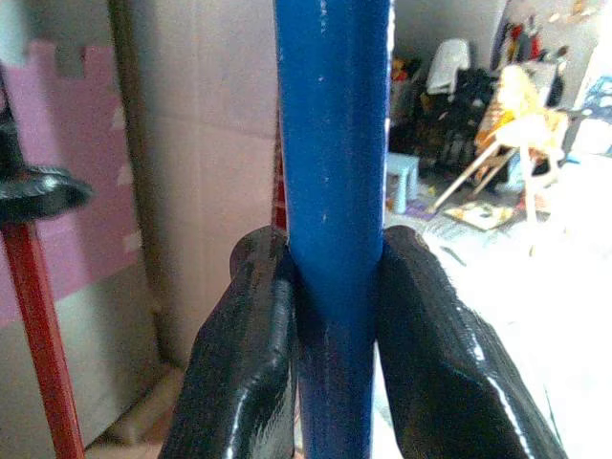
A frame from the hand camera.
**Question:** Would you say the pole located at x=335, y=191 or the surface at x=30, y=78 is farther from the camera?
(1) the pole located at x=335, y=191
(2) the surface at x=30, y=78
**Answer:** 2

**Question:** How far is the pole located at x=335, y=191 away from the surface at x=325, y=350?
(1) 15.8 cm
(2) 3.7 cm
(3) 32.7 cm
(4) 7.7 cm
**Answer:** 2

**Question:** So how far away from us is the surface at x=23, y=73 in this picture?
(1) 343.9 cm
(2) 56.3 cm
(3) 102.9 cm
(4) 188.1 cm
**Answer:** 2

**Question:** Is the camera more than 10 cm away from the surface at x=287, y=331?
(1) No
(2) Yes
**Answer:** 1

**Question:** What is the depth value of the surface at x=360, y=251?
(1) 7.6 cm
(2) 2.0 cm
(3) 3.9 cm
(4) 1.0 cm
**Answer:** 1

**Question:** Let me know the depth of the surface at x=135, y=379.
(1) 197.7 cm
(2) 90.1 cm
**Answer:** 2

